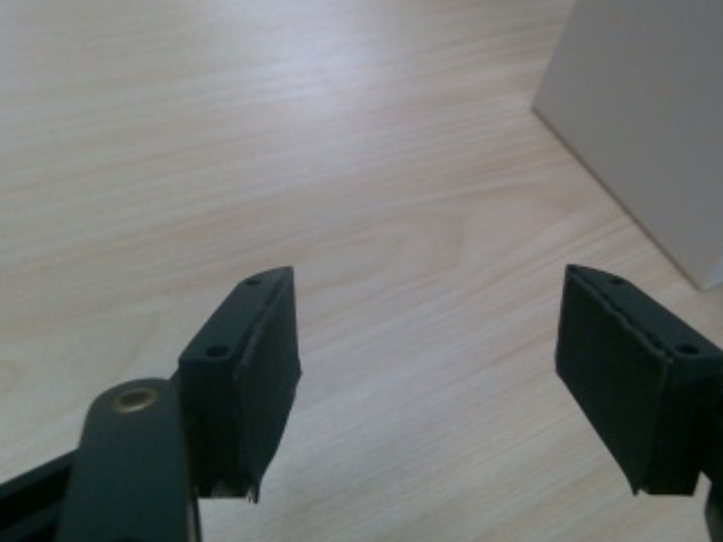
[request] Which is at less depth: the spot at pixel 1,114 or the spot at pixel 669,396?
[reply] spot at pixel 669,396
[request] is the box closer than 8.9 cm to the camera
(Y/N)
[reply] N.
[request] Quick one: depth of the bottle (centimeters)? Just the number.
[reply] Not in this picture.
